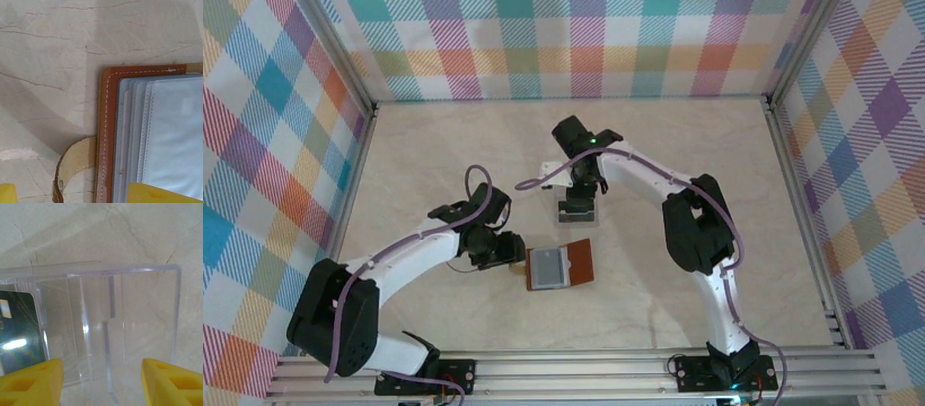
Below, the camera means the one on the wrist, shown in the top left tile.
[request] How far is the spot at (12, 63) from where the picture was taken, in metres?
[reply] 0.114 meters
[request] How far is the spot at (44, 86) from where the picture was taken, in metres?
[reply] 0.124 meters
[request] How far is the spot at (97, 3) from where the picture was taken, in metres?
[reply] 0.124 meters
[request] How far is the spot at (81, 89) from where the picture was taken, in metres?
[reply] 0.133 meters
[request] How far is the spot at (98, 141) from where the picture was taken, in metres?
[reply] 0.142 meters
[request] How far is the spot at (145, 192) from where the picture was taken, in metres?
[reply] 0.081 meters
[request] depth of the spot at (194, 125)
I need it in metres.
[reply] 0.152 meters
